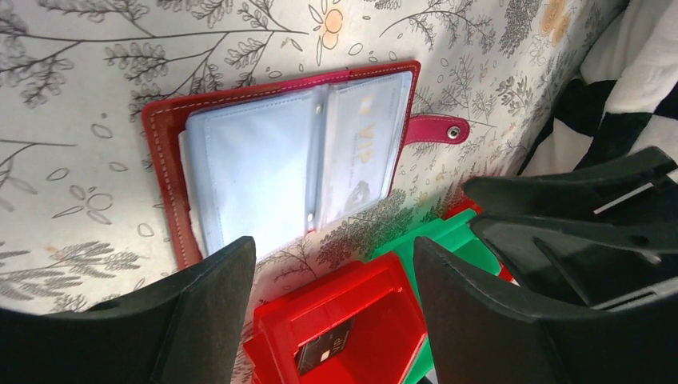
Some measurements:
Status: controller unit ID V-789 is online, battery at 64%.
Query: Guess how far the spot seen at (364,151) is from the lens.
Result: 0.211 m
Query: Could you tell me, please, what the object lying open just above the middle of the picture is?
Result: A red card holder with clear sleeves
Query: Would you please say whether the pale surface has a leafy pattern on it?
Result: Yes, it does.
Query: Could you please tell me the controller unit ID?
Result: The controller unit ID is V-789.
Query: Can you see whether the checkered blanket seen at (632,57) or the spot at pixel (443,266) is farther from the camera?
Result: the checkered blanket seen at (632,57)
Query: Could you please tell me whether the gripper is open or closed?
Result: The gripper is open.
